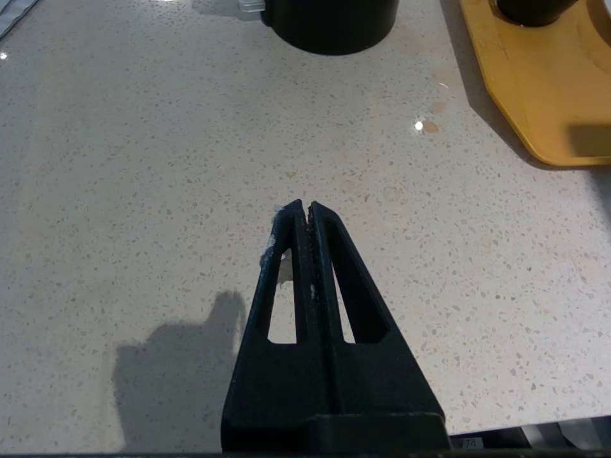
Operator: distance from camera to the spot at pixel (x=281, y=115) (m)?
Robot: The depth is 0.376 m.
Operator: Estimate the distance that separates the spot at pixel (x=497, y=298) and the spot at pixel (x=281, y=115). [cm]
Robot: That's roughly 23.4 cm.
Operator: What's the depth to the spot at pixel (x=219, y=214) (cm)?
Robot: Roughly 33.0 cm.
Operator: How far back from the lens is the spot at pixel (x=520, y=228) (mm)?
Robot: Estimated at 345 mm.
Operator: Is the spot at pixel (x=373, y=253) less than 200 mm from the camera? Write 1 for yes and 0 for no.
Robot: 0
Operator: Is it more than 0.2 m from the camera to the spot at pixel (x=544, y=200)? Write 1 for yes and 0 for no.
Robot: 1
